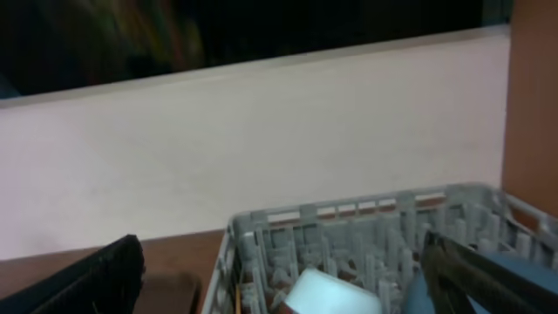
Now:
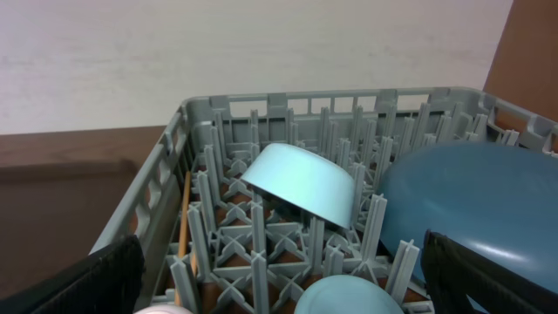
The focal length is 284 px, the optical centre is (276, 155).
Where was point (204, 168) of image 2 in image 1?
[251, 280]
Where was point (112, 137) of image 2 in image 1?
[168, 246]
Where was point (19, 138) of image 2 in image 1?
[95, 251]
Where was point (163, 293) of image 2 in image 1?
out of view
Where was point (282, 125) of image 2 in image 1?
[314, 229]
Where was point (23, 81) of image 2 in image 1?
[101, 204]
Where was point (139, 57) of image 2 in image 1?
[190, 177]
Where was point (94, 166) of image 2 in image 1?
[157, 278]
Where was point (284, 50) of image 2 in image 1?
[310, 160]
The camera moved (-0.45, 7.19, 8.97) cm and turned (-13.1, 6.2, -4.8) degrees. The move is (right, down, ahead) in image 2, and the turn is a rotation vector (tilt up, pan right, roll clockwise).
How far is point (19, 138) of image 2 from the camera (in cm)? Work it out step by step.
In image 1: (95, 251)
Lens distortion: small
Corrected for the turn = (95, 251) rotated by (13.1, -6.2, 4.8) degrees = (53, 170)
Shift in x = 53 - 19 = 34 px
Pixels from centre = 53 - 276 = -223 px
Depth = (focal length * move right - pixels from centre * move ahead) / shift = (284 * (-0.45) - (-223) * 8.97) / 34 = (-127.8 - (-2000.31)) / 34 = 1872.51 / 34 = 55.1 cm
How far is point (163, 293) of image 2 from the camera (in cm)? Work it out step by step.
In image 1: out of view, so can't triangulate
Estimated depth: about 26.4 cm
